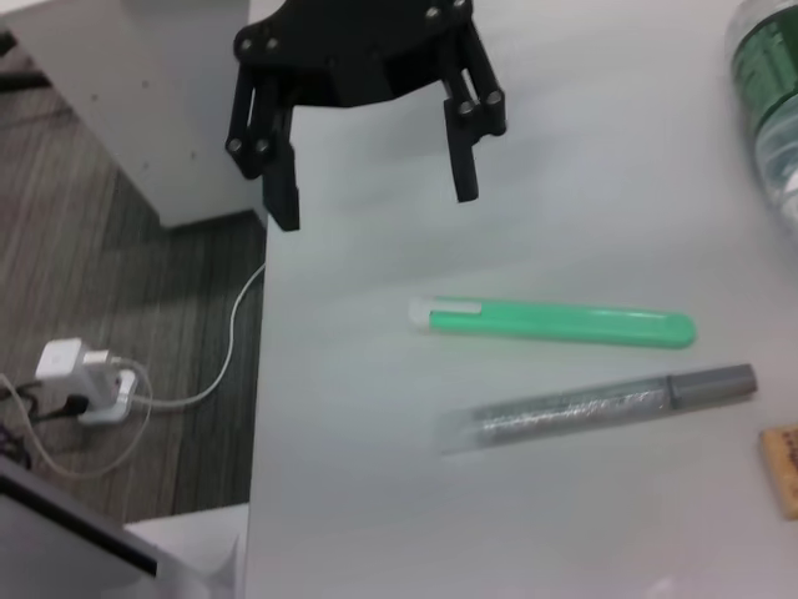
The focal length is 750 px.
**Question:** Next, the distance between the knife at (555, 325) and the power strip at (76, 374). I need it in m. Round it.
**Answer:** roughly 1.13 m

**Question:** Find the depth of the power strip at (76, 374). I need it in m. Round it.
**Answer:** roughly 1.28 m

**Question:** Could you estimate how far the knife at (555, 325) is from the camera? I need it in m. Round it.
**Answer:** roughly 0.34 m

